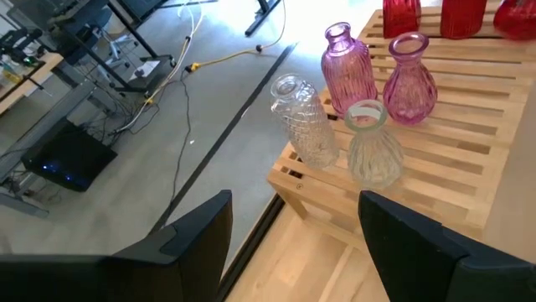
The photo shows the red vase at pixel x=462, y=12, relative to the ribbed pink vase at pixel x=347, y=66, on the right.
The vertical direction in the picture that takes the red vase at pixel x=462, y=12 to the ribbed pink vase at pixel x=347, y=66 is down.
